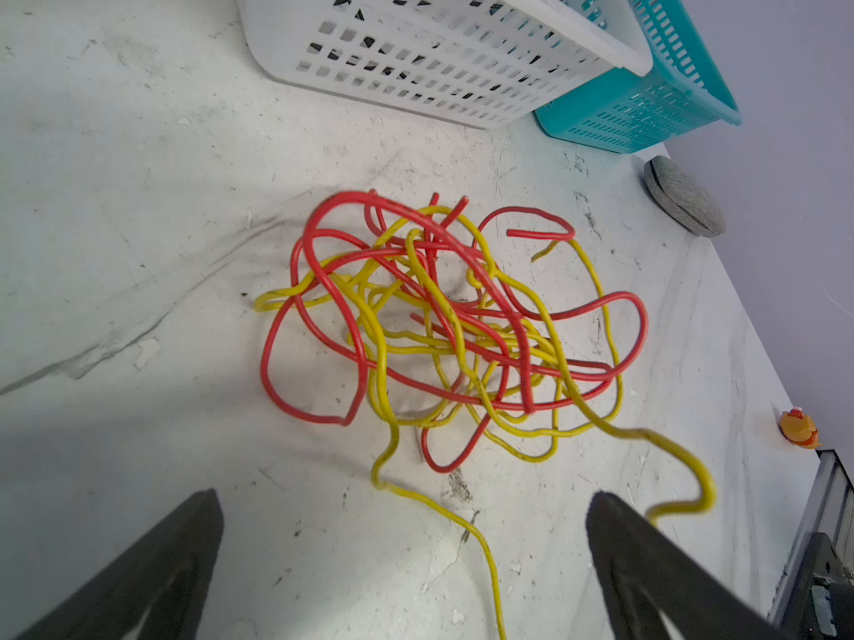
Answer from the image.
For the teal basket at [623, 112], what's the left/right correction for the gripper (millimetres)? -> 196 mm right.
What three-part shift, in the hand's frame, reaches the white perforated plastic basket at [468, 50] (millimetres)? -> 33 mm right; 110 mm up; 165 mm forward.
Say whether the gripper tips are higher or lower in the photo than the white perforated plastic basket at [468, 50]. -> Lower.
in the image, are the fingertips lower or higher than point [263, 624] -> Higher.
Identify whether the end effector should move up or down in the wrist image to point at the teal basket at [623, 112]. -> Up.
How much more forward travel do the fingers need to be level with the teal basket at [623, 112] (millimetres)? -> 305 mm.
